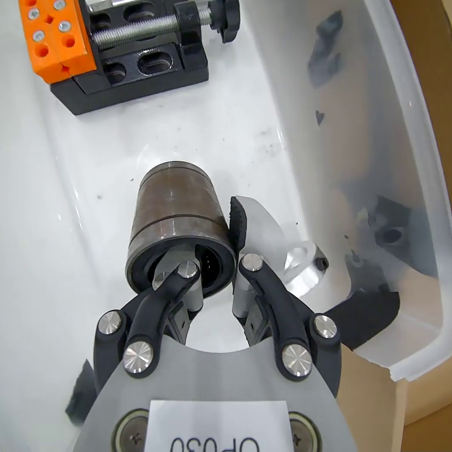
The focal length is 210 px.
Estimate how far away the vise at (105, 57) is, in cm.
12.2
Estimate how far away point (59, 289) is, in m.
0.15
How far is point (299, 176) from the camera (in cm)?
16.6
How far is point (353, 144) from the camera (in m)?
0.11
